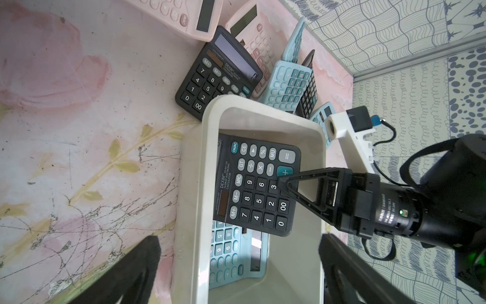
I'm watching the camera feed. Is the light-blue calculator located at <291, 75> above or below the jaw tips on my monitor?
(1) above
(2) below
1
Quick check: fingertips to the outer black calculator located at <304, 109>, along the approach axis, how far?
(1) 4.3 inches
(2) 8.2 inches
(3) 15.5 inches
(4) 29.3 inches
3
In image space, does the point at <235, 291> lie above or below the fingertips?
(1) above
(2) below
2
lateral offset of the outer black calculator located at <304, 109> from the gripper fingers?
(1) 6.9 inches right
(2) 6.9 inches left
1
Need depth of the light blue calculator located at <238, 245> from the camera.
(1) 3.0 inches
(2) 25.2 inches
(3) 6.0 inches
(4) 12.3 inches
4
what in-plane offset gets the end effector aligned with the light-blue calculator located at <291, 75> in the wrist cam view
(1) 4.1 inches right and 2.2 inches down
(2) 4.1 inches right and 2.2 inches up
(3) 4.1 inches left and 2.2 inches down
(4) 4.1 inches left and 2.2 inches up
2
